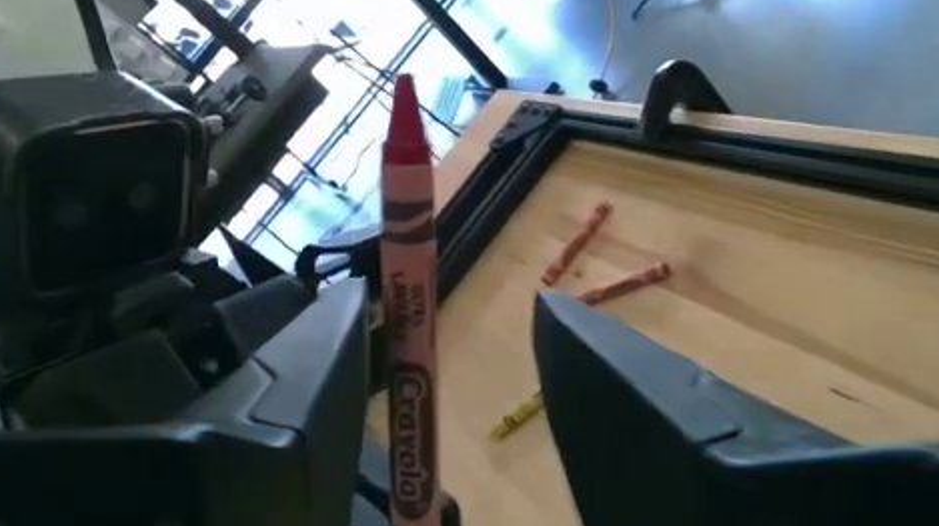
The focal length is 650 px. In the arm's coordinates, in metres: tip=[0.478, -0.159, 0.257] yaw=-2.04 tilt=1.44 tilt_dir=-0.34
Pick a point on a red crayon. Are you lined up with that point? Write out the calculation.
Red crayon: at (409, 257)
Going straight down, the gripper lands at: (468, 311)
Offset right in the image ≈ 0.003 m
Offset up in the image ≈ -0.005 m (measured in the arm's xy plane; from this camera angle, the point appears above the landing spot)
Image right, in the arm's axes = (cos(yaw), sin(yaw)) = (cos(-2.04), sin(-2.04)) = (-0.452, -0.892)
Image up, in the arm's axes = (-sin(yaw), cos(yaw)) = (0.892, -0.452)
Move = offset right × image right + offset up × image up = 0.003 × (-0.452, -0.892) + (-0.005) × (0.892, -0.452) = (-0.006, 0.000) m
Goal = tip + move = (0.478, -0.159) + (-0.006, 0.000) = (0.472, -0.159) m
Length of the move = √((-0.006)² + 0.000²) = 0.006 m
Lined up (within 0.02 m)? 0.006 < 0.02, so yes
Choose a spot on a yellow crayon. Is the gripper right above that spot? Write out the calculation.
Yellow crayon: at (503, 431)
Going straight down, the gripper lands at: (468, 311)
Offset right in the image ≈ -0.153 m (measured in the arm's xy plane; from this camera angle, the point appears right of the landing spot)
Offset up in the image ≈ 0.209 m (measured in the arm's xy plane; from this camera angle, the point appears below the landing spot)
Image right, in the arm's axes = (cos(yaw), sin(yaw)) = (cos(-2.04), sin(-2.04)) = (-0.452, -0.892)
Image up, in the arm's axes = (-sin(yaw), cos(yaw)) = (0.892, -0.452)
Move = offset right × image right + offset up × image up = -0.153 × (-0.452, -0.892) + 0.209 × (0.892, -0.452) = (0.256, 0.042) m
Goal = tip + move = (0.478, -0.159) + (0.256, 0.042) = (0.734, -0.117) m
Length of the move = √(0.256² + 0.042²) = 0.259 m
Lined up (within 0.02 m)? 0.259 ≥ 0.02, so no
